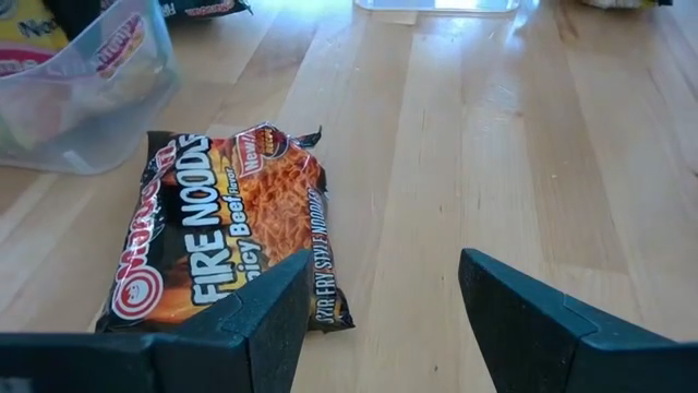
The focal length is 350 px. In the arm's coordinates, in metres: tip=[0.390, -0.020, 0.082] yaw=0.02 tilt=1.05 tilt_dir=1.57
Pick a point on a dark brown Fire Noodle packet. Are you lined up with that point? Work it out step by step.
Dark brown Fire Noodle packet: at (218, 251)
Spot straight below the gripper: (367, 349)
Gap right in the picture ≈ -0.072 m
Gap up in the picture ≈ 0.033 m
Picture right, in the arm's axes = (cos(yaw), sin(yaw)) = (cos(0.02), sin(0.02)) = (1.000, 0.020)
Picture up, in the arm's axes = (-sin(yaw), cos(yaw)) = (-0.020, 1.000)
Move = gap right × picture right + gap up × picture up = -0.072 × (1.000, 0.020) + 0.033 × (-0.020, 1.000) = (-0.073, 0.032) m
Goal = tip + move = (0.390, -0.020) + (-0.073, 0.032) = (0.317, 0.012) m
Length of the move = √((-0.073)² + 0.032²) = 0.080 m
Lined up (within 0.02 m)? 0.080 ≥ 0.02, so no
